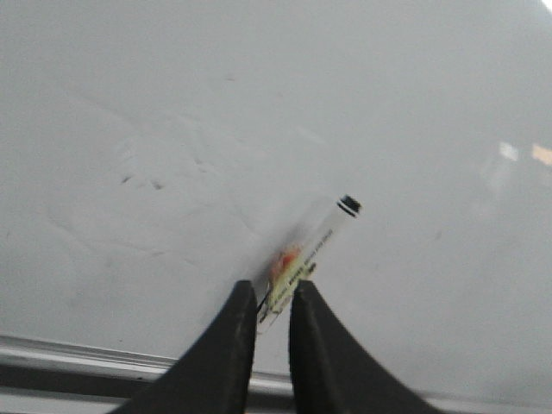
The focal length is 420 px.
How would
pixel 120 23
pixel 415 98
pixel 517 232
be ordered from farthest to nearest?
1. pixel 517 232
2. pixel 415 98
3. pixel 120 23

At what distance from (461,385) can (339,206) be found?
28.4 centimetres

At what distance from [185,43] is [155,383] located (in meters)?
0.190

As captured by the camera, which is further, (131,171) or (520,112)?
(520,112)

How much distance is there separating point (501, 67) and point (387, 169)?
0.102m

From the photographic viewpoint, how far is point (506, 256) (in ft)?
1.245

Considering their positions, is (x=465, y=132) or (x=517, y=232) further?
(x=517, y=232)

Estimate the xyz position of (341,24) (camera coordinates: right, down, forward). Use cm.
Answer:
(3.7, -9.4, 24.4)

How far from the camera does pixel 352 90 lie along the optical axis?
263 millimetres

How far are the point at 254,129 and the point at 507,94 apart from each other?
186mm

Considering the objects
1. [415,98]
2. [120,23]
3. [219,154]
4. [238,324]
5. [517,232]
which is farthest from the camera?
[517,232]

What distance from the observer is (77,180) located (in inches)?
9.18

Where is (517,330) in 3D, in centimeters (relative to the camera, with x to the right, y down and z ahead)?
(24.6, 14.3, 43.7)

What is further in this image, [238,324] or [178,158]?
[178,158]

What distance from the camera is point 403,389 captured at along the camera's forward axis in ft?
0.224

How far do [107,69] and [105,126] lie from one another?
30mm

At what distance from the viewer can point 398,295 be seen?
35.5 centimetres

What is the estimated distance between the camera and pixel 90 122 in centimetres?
22.3

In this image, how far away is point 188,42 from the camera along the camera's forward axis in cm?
22.3

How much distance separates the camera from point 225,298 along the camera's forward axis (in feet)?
0.980

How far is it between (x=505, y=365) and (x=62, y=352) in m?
0.433

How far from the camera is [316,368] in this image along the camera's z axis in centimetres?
7.7

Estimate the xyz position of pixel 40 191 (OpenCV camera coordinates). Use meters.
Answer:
(-0.126, 0.001, 0.229)
